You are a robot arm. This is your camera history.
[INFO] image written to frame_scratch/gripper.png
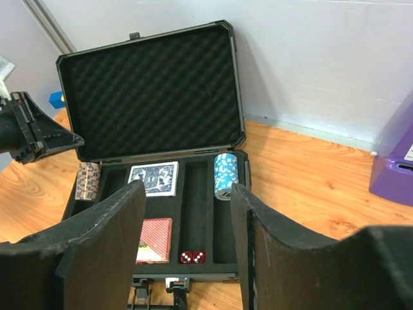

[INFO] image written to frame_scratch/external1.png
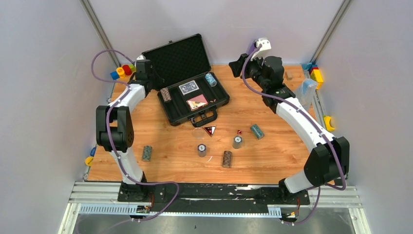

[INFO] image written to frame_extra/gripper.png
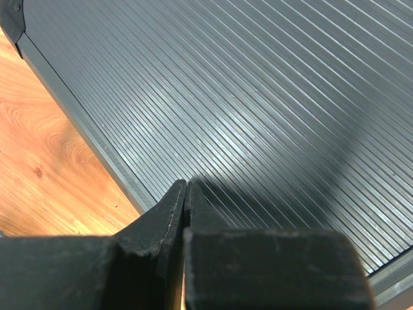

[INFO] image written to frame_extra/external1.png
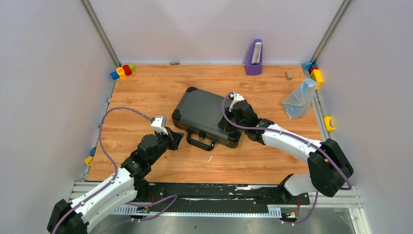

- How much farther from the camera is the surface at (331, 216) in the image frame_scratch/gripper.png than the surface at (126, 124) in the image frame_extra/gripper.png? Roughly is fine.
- 27 centimeters.
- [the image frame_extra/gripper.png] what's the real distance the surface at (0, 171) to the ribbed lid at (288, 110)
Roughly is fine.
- 42 centimeters.
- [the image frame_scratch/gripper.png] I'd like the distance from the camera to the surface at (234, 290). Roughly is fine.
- 41 centimeters.
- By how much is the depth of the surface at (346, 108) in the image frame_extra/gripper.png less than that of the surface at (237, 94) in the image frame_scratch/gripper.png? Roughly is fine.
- 35 centimeters.
